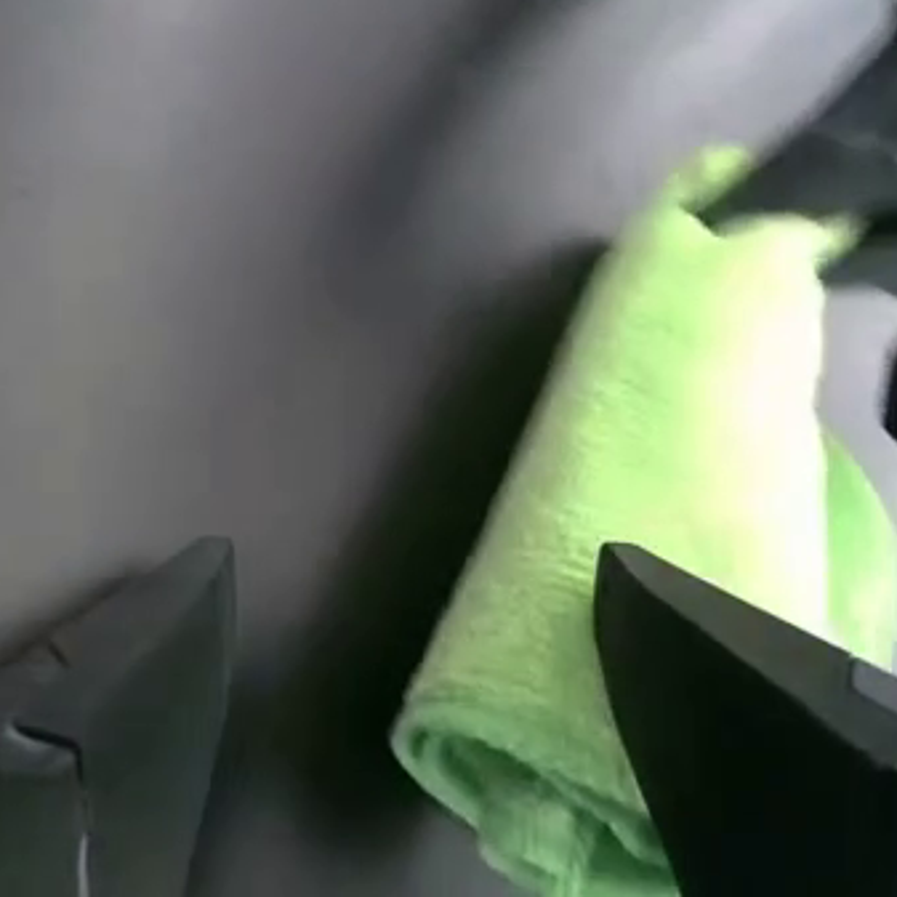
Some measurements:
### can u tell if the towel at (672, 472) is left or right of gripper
right

